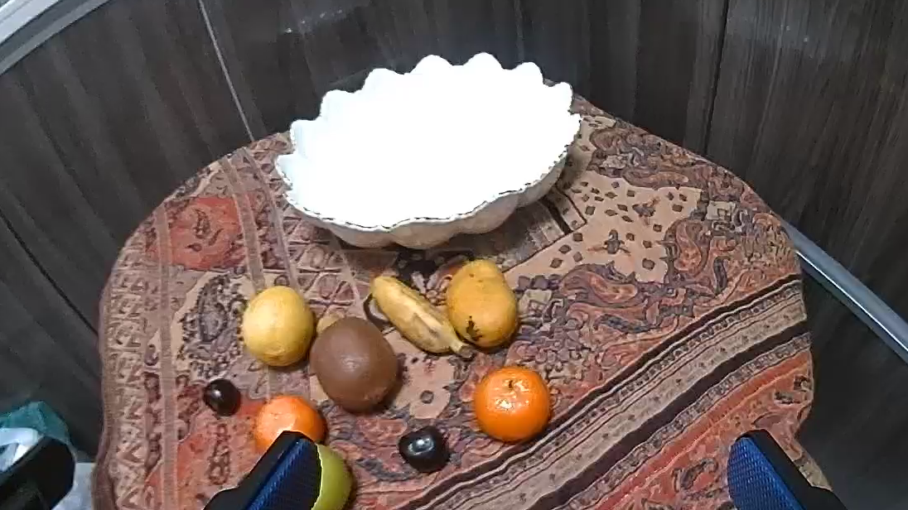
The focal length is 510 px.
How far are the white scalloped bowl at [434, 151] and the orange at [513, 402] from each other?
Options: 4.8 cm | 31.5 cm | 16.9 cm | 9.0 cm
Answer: 31.5 cm
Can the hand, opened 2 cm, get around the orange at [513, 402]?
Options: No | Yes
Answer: No
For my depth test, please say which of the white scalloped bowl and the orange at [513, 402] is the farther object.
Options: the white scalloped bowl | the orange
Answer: the white scalloped bowl
